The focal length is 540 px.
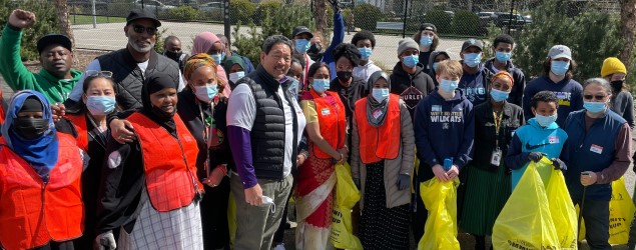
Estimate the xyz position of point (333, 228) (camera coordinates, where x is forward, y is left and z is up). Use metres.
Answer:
(4.77, -0.13, -0.92)

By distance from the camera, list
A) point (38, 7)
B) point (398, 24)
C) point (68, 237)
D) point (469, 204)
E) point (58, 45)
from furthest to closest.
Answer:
point (398, 24)
point (38, 7)
point (469, 204)
point (58, 45)
point (68, 237)

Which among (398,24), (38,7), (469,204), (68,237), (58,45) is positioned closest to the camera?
(68,237)

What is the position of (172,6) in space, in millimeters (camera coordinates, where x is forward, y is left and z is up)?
(27906, 7496, 6126)

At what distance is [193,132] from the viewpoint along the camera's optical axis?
12.3ft

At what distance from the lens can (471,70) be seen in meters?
5.52

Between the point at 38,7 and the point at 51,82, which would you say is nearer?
the point at 51,82

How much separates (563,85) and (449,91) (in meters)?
1.53

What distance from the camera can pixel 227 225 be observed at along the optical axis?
4535 mm

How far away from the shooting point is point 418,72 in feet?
18.1

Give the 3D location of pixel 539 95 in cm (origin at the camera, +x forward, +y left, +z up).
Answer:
(439, -180, 24)

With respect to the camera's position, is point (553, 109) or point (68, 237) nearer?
point (68, 237)

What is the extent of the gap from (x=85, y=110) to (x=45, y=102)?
1.61ft

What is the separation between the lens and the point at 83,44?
2034 centimetres

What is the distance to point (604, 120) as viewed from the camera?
14.6 ft

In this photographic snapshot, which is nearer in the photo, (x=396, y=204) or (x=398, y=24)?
(x=396, y=204)

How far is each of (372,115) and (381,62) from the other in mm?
12083

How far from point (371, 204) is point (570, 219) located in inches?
62.7

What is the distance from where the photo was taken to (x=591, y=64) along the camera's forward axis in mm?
10234

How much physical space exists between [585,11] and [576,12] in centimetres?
98

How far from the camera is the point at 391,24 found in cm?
2400

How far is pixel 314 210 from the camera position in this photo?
470 centimetres

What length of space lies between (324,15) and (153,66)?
30.4ft
